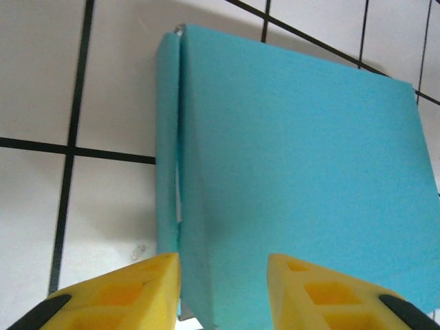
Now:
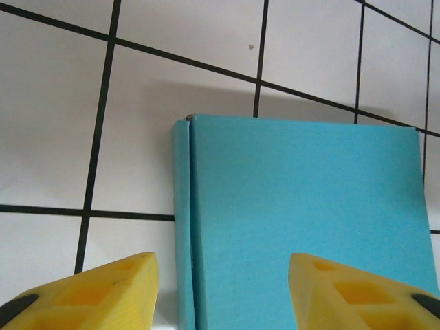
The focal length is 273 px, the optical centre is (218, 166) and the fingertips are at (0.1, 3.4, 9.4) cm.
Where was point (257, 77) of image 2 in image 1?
[265, 12]
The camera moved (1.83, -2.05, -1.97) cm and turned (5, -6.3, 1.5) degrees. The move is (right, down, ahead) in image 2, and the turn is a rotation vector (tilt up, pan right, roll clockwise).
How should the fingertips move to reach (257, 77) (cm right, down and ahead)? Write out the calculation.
Same point in image 1: (265, 12)
Lens distortion: small
Without the rotation = (265, 12) rotated by (-5, 6.3, -1.5) degrees = (290, 37)
Parallax in y = 37 - 77 = -40 px
Pixels from centre = 37 - 166 = -129 px
Depth = (focal length * move down - pixels from centre * move ahead) / parallax = (273 * (-2.05) - (-129) * (-1.97)) / (-40) = (-559.65 - 254.13) / (-40) = -813.78 / (-40) = 20.3 cm
Right of the camera = (x - centre x) * depth / focal length = (257 - 218) * 20.3 / 273 = 2.9 cm
Down from the camera = (y - centre y) * depth / focal length = (77 - 166) * 20.3 / 273 = -6.6 cm
From the fingertips = (right, down, depth) - fingertips = (2.9, -6.6, 20.3) - (0.1, 3.4, 9.4) = (2.8, -10.0, 10.9) cm
Between the fingers? no
